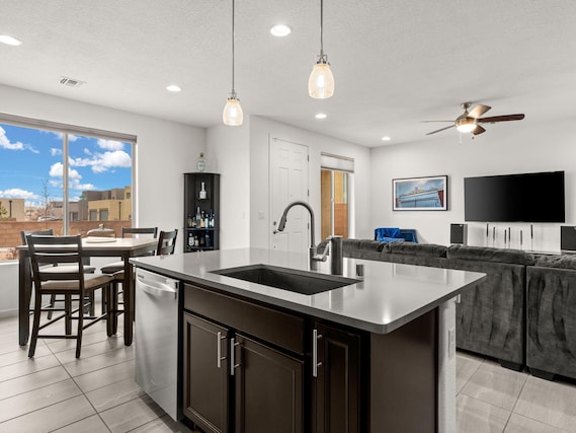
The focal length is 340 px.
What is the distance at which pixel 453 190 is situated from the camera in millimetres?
6476

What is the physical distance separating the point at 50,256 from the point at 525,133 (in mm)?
6705

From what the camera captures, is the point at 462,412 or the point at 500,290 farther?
the point at 500,290

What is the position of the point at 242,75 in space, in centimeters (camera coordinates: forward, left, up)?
(358, 48, 147)

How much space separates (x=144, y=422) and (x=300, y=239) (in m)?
4.01

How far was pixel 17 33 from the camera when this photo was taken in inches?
106

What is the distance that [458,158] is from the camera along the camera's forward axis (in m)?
6.41

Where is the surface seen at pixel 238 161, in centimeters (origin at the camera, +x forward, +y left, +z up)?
(511, 74, 82)

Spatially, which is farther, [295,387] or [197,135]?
[197,135]

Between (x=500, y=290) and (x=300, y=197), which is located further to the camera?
(x=300, y=197)

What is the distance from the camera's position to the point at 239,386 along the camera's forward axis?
148 centimetres

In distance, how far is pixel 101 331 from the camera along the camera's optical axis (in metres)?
3.39

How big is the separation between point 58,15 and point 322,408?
306 centimetres

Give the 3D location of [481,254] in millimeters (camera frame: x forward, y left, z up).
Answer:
(2685, -1506, -292)

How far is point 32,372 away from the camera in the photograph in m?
2.49

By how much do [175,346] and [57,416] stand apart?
909 mm

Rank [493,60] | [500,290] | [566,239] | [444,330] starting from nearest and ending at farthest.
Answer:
1. [444,330]
2. [500,290]
3. [493,60]
4. [566,239]

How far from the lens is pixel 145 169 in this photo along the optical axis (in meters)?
4.98

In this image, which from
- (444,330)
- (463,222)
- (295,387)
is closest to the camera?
(295,387)

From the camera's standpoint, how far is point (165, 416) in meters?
2.00

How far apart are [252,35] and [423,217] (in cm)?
528

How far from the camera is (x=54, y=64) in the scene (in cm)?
326

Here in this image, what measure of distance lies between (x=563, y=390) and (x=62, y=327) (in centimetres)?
430
